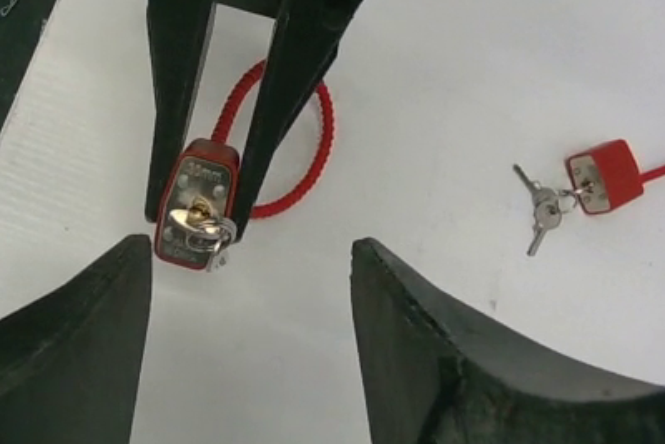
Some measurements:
How much does the lock located at (197,233) measure along its longest side?
A. 38 mm B. 67 mm
Answer:
A
How far is the small red padlock located at (605,175) located from the lock located at (197,233)?
A. 128 mm B. 255 mm
Answer:
B
Is the breadth of the small red padlock located at (605,175) smaller than 60 mm?
A. No B. Yes
Answer:
B
